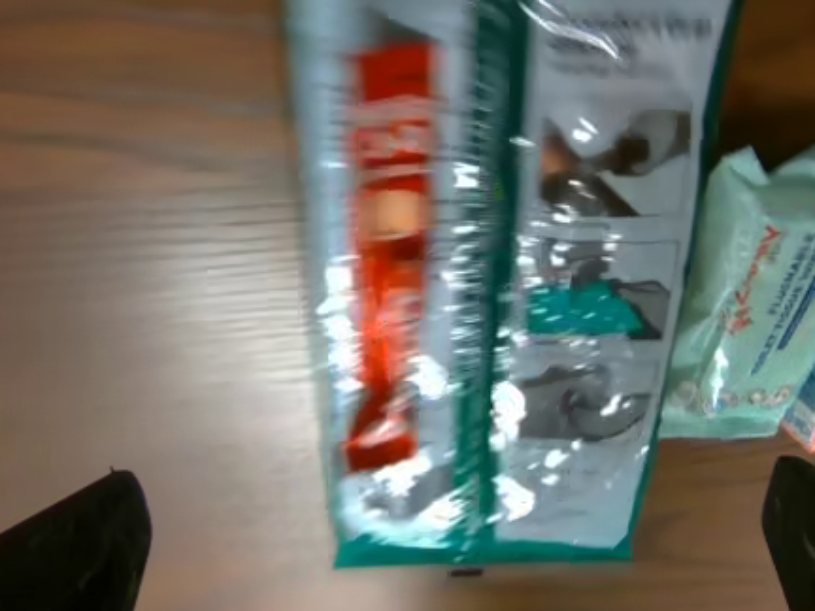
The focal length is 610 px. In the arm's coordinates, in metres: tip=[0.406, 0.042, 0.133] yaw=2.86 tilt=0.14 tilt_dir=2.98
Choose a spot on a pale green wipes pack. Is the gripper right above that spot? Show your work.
Pale green wipes pack: at (781, 281)
Spot straight below the gripper: (396, 255)
Offset right in the picture ≈ 0.136 m
Offset up in the picture ≈ -0.012 m
Picture right, in the arm's axes = (cos(yaw), sin(yaw)) = (cos(2.86), sin(2.86)) = (-0.961, 0.278)
Picture up, in the arm's axes = (-sin(yaw), cos(yaw)) = (-0.278, -0.961)
Move = offset right × picture right + offset up × picture up = 0.136 × (-0.961, 0.278) + (-0.012) × (-0.278, -0.961) = (-0.127, 0.049) m
Target = tip + move = (0.406, 0.042) + (-0.127, 0.049) = (0.279, 0.091) m
Length of the move = √((-0.127)² + 0.049²) = 0.136 m
Lined up (within 0.02 m)? 0.136 ≥ 0.02, so no
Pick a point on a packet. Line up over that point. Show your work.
Packet: at (504, 259)
Spot straight below the gripper: (396, 255)
Offset right in the picture ≈ 0.038 m
Offset up in the picture ≈ -0.004 m
Picture right, in the arm's axes = (cos(yaw), sin(yaw)) = (cos(2.86), sin(2.86)) = (-0.961, 0.278)
Picture up, in the arm's axes = (-sin(yaw), cos(yaw)) = (-0.278, -0.961)
Move = offset right × picture right + offset up × picture up = 0.038 × (-0.961, 0.278) + (-0.004) × (-0.278, -0.961) = (-0.035, 0.014) m
Target = tip + move = (0.406, 0.042) + (-0.035, 0.014) = (0.371, 0.056) m
Length of the move = √((-0.035)² + 0.014²) = 0.038 m
Lined up to begin with (within 0.02 m)? 0.038 ≥ 0.02, so no
